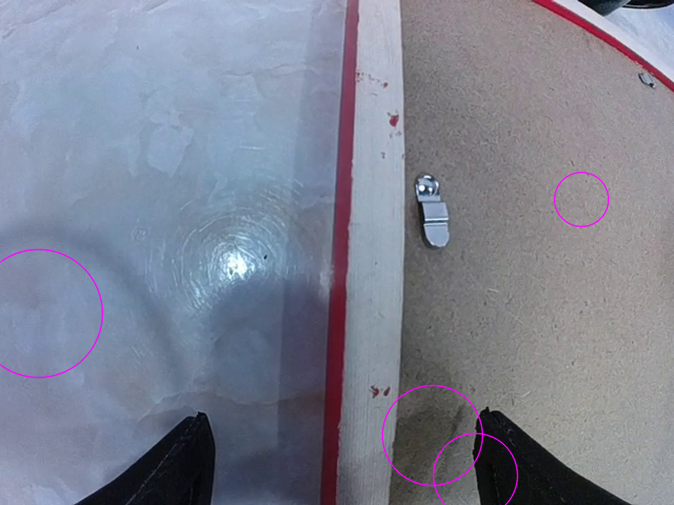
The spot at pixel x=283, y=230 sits 111 millimeters from the camera.
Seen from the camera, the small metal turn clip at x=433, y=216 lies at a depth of 110 millimeters.
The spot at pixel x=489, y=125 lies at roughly 124 millimeters from the camera.
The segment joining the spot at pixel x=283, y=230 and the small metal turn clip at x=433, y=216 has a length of 45 millimeters.
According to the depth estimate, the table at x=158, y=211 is 103 millimeters from the camera.
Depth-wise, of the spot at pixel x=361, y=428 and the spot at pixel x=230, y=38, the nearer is the spot at pixel x=361, y=428.
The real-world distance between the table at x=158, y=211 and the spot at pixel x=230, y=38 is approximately 68 millimeters.
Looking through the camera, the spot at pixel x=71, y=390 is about 89 millimeters away.
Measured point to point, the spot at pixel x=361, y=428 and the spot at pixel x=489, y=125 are 110 millimeters apart.
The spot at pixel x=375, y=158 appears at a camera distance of 101 millimeters.
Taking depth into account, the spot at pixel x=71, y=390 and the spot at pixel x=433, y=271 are 119 millimeters apart.
